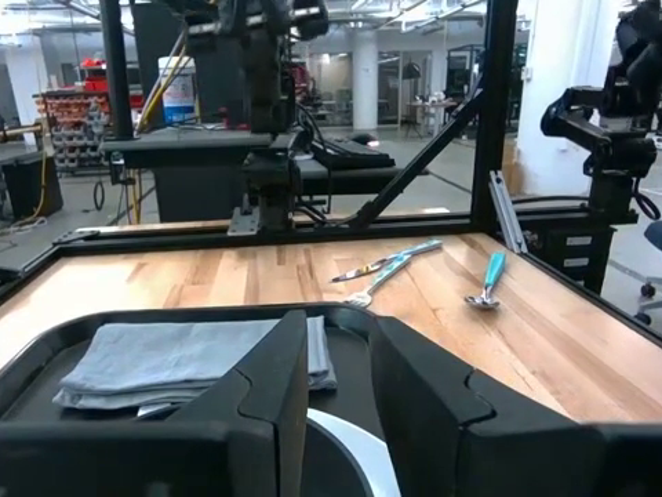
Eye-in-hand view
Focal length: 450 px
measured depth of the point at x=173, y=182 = 1337 mm
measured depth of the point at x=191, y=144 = 950 mm
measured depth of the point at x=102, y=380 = 360 mm
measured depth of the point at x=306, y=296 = 552 mm
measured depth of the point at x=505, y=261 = 650 mm
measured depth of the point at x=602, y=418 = 353 mm
